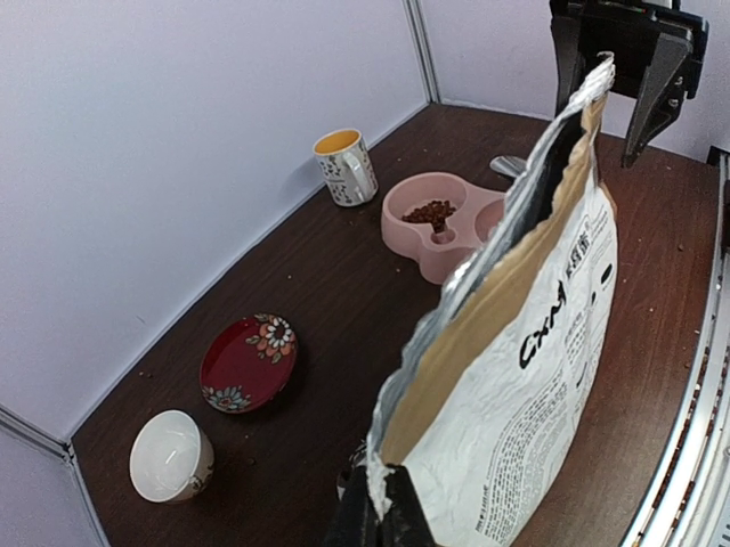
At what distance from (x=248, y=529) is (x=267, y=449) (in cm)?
10.1

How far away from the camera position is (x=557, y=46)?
18.0 cm

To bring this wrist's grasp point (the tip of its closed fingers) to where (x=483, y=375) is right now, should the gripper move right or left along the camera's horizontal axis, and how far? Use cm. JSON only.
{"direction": "right", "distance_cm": 3.4}

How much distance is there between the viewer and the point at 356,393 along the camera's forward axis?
1.447 ft

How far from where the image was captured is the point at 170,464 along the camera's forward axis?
1.320 feet

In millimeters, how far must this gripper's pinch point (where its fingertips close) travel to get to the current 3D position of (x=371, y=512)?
23

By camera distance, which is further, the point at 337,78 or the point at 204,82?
the point at 337,78

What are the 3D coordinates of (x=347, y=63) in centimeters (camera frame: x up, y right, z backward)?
(47.4, -6.0, -72.6)

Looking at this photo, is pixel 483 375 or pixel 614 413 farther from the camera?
pixel 614 413

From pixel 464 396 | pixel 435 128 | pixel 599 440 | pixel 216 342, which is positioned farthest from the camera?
pixel 435 128

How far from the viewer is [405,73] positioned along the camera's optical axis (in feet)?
2.813

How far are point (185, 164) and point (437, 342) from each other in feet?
2.023

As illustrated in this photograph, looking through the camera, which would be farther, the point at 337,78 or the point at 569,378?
the point at 337,78

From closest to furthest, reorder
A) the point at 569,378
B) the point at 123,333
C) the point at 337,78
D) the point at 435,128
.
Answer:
the point at 569,378 → the point at 123,333 → the point at 337,78 → the point at 435,128

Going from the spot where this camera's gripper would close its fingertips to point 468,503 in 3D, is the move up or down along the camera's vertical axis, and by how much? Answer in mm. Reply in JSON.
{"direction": "down", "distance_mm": 29}

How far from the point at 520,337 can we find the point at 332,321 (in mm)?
410

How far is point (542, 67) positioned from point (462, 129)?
0.240m

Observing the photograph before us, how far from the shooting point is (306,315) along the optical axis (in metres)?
0.546

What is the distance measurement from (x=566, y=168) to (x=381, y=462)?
0.413 ft

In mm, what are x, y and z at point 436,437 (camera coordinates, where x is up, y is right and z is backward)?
(-46, 19, -110)

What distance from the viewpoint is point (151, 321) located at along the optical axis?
2.010 feet

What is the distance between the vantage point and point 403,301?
0.515m

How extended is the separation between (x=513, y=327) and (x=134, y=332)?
67.2cm

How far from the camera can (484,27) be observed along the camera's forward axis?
28.26 inches

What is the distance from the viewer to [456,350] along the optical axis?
0.106m

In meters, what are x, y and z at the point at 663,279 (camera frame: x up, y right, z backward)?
(0.007, 0.386, -0.416)

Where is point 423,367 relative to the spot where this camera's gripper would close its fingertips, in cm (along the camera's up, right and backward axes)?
(3.2, 1.1, -0.3)
